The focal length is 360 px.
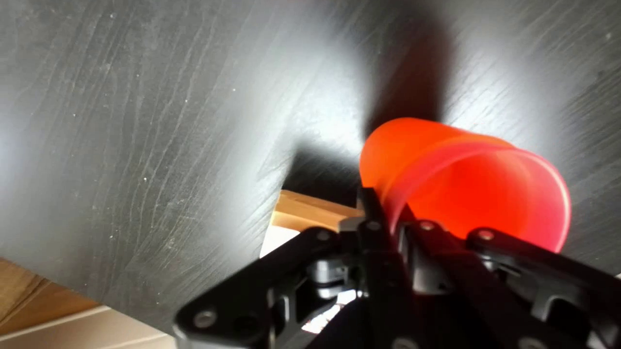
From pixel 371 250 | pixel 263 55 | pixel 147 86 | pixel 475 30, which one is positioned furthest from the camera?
pixel 147 86

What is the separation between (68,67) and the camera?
0.24 metres

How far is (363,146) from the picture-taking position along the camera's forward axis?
244mm

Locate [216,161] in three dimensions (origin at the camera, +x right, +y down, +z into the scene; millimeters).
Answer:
(-74, -11, 270)

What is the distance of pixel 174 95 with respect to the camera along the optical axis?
241 millimetres

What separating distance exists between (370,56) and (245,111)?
0.09m

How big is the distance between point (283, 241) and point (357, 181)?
0.237 ft

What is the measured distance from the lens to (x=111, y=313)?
118.2 cm

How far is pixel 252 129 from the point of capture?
25.0 centimetres

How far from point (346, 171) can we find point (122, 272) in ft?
0.87

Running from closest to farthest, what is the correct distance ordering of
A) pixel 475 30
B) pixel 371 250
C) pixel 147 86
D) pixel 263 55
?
pixel 371 250, pixel 475 30, pixel 263 55, pixel 147 86

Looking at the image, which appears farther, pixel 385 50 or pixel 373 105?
pixel 373 105

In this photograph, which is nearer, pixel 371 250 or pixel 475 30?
pixel 371 250

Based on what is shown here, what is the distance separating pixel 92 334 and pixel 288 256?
133.6 centimetres

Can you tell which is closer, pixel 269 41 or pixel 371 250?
pixel 371 250

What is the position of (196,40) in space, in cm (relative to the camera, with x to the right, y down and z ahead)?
(-7.2, -8.3, 21.8)

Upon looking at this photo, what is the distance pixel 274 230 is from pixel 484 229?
14.4cm

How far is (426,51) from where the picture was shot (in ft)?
0.68

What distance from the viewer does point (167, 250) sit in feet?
1.11

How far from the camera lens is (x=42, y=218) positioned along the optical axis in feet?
1.09

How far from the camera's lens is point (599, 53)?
0.646 feet

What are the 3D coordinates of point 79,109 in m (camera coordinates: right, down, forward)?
(-0.168, -0.048, 0.257)

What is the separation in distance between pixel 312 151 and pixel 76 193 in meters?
0.21
